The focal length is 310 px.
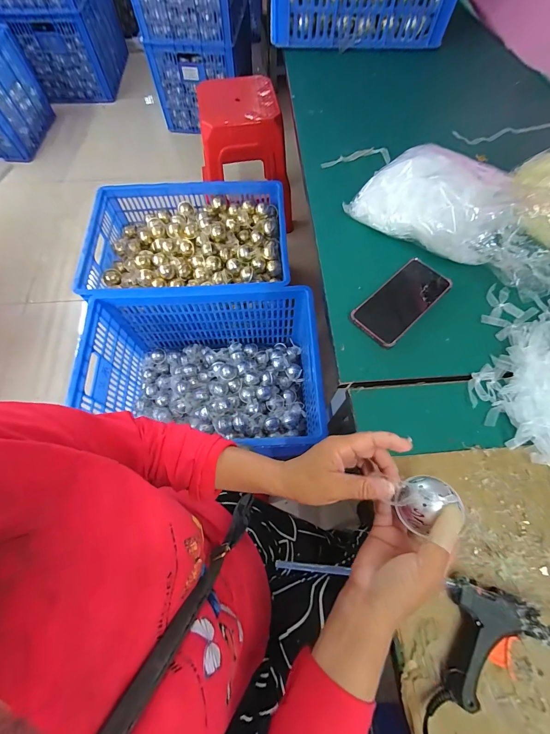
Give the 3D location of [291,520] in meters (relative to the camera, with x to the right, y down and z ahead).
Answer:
(0.030, 0.284, 0.565)

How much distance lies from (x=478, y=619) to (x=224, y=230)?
1.179 metres

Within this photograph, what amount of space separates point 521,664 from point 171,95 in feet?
8.434

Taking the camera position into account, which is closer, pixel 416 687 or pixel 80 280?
pixel 416 687

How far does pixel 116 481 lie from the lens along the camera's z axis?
0.754 ft

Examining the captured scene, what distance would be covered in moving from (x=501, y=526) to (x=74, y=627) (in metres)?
0.428

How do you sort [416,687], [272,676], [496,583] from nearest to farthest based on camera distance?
[416,687]
[496,583]
[272,676]

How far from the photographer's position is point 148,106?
6.809ft

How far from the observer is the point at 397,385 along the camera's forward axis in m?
0.443

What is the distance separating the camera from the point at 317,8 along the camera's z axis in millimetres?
806

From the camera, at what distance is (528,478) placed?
39.0cm

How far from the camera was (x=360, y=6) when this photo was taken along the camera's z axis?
0.807 meters

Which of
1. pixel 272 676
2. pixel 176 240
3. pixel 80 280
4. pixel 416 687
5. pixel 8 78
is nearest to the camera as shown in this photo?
pixel 416 687

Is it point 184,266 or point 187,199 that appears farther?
point 187,199

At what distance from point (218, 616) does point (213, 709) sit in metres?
0.060

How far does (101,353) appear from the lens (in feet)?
3.108

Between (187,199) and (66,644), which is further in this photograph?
(187,199)

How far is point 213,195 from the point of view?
3.826 feet

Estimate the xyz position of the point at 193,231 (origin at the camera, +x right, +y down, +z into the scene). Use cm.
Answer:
(-29.8, -49.6, 112.2)

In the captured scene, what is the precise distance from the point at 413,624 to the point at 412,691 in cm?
5.4

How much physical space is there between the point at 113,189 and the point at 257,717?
1.424 meters

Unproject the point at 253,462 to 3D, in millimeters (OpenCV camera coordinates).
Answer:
(-24, 106, 342)

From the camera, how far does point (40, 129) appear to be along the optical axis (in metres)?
1.915
